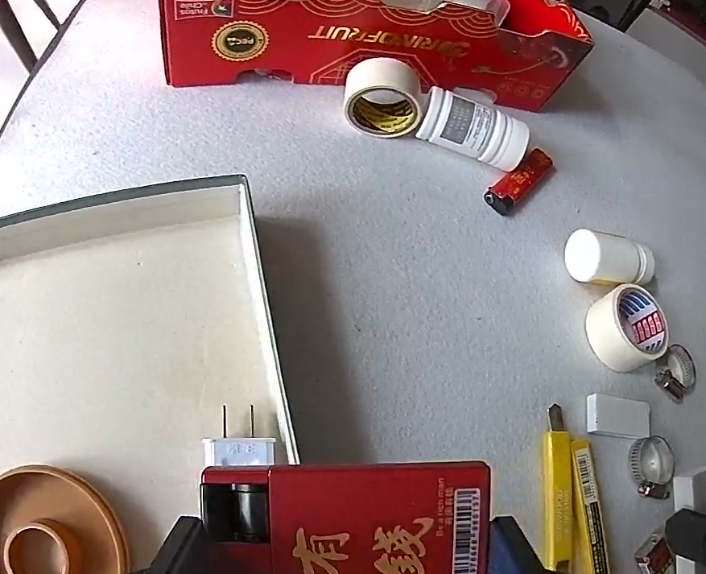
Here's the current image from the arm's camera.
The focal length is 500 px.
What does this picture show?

It shows a light grey tabletop scattered with small household items, with a shallow open box on the left and a dark red box close to the camera at the bottom.

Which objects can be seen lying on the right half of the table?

White bottles, tape rolls, a red lighter, metal hose clamps, yellow cutter-like tools and a small white block

What is the distance between the camera and the white plug at x=237, y=448?

approximately 20.3 centimeters

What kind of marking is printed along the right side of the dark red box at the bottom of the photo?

It has a black-and-white barcode printed on it.

Which is the far one, the surface at x=117, y=33 or the surface at x=397, y=531?

the surface at x=117, y=33

